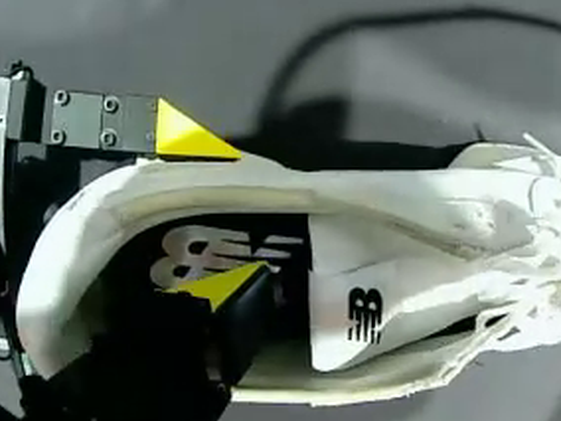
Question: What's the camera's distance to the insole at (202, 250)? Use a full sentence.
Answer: The insole at (202, 250) lies at roughly 16.2 centimetres from the camera.

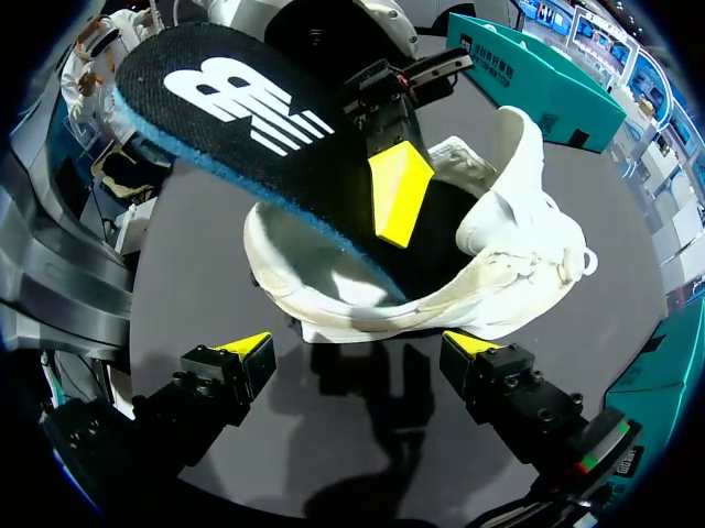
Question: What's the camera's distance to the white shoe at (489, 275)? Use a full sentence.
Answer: The white shoe at (489, 275) lies at roughly 9.1 centimetres from the camera.

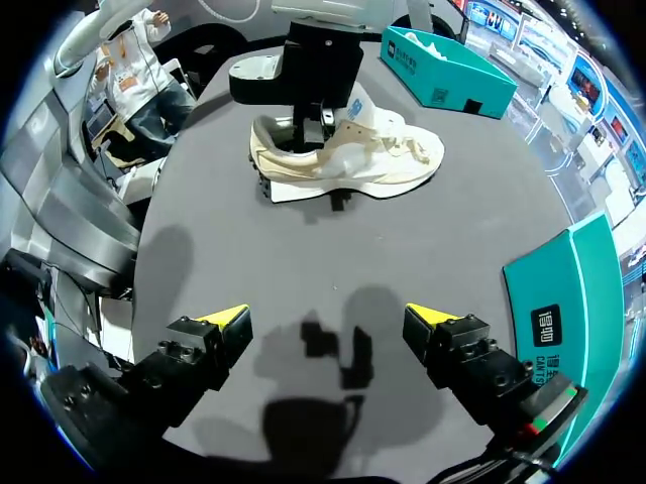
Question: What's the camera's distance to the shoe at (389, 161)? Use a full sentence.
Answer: The shoe at (389, 161) lies at roughly 26.6 centimetres from the camera.

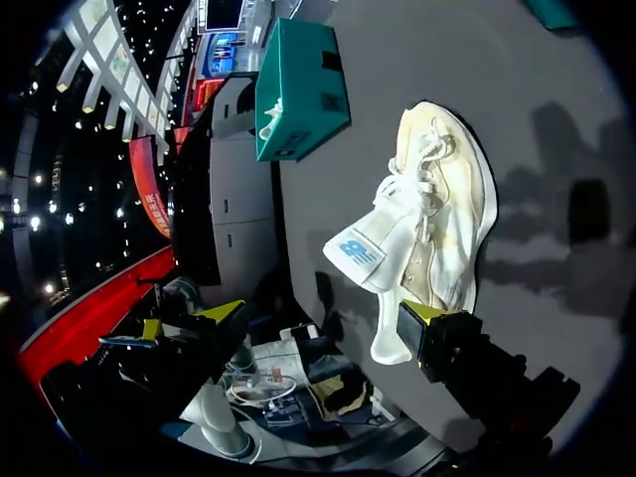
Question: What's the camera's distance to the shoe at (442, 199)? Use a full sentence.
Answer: The shoe at (442, 199) lies at roughly 16.4 centimetres from the camera.

